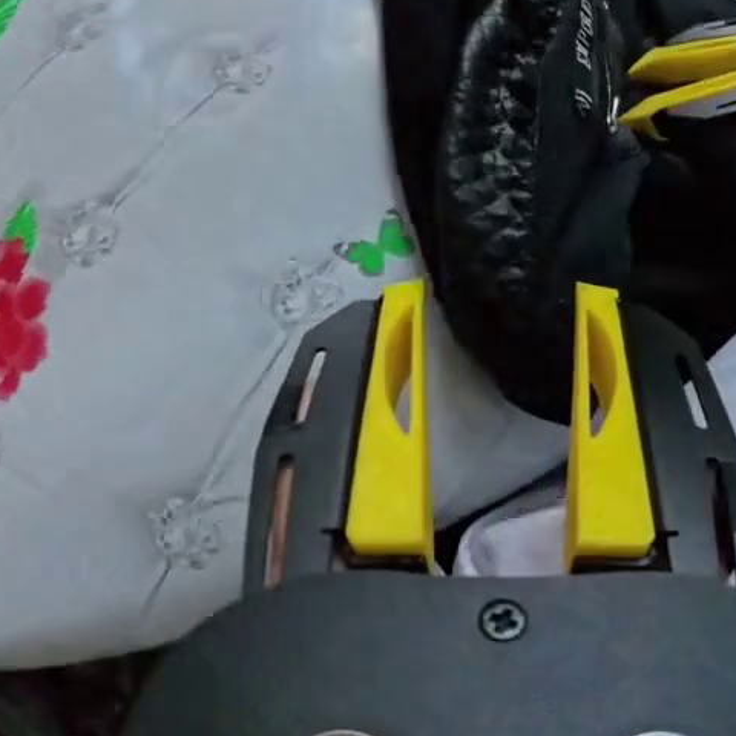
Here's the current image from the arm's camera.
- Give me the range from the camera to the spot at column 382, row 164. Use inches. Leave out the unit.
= 8.4
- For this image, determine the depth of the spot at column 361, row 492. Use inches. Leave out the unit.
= 3.0
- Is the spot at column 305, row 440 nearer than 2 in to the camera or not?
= nope
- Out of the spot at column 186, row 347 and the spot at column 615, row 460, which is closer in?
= spot at column 615, row 460
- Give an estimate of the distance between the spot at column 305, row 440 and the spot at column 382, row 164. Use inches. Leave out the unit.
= 6.9
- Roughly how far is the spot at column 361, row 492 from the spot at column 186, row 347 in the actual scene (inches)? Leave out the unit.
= 6.0
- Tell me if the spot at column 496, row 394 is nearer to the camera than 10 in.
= yep
